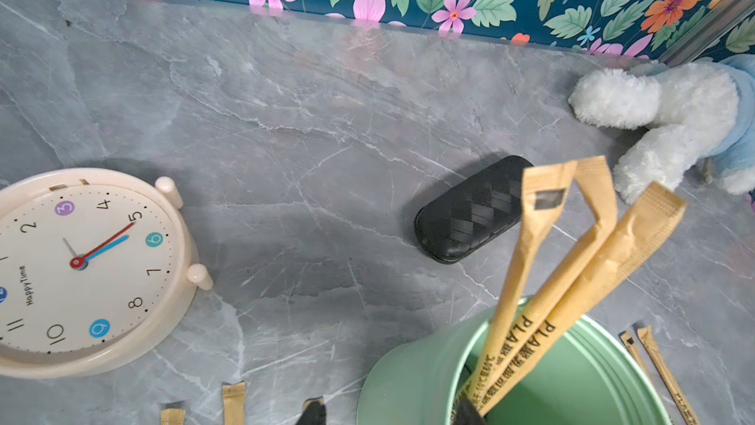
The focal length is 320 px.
Estimate the left/right move needed to align the gripper with the black case @ (478, 209). (in millimeters)
Answer:
Right 77 mm
State whether the clock @ (77, 272) appears left or right of the gripper.
Answer:
Left
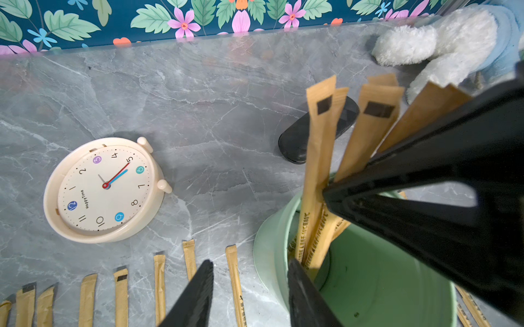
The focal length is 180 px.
Estimate the left/right move needed to align the gripper with the round clock @ (106, 187). (in millimeters)
Answer:
Left 183 mm
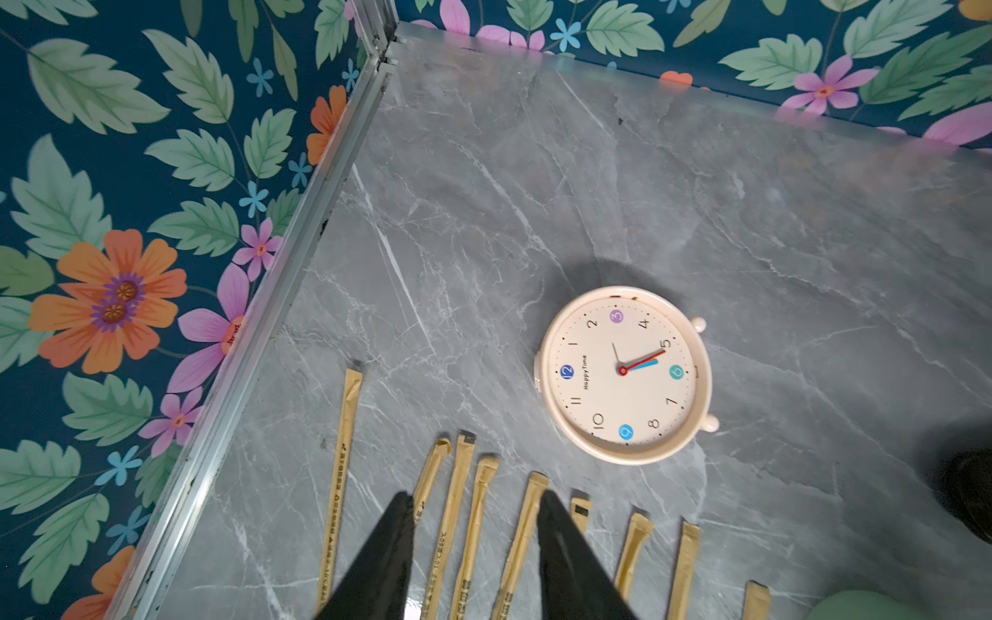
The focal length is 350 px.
Estimate the left/right move needed to align the gripper with the clock @ (621, 362). (in millimeters)
Answer:
Right 109 mm
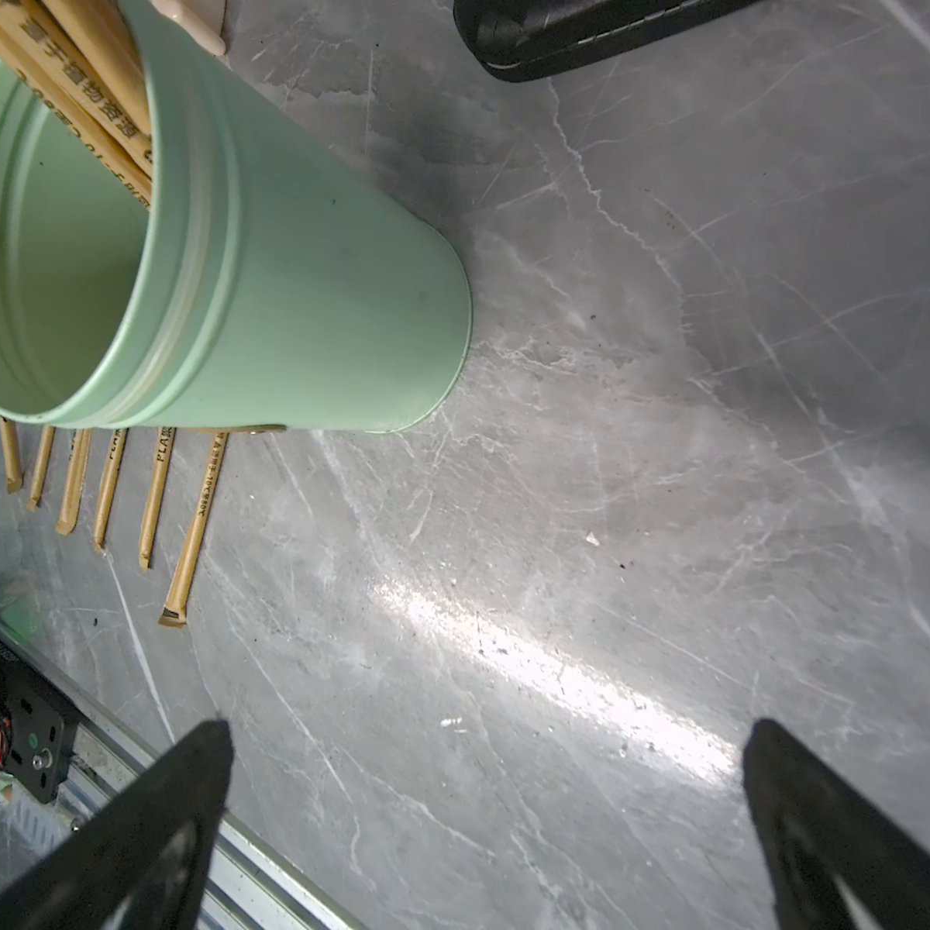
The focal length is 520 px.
Estimate the left/right move needed to align the gripper with the container @ (274, 301). (in millimeters)
Answer:
Left 55 mm
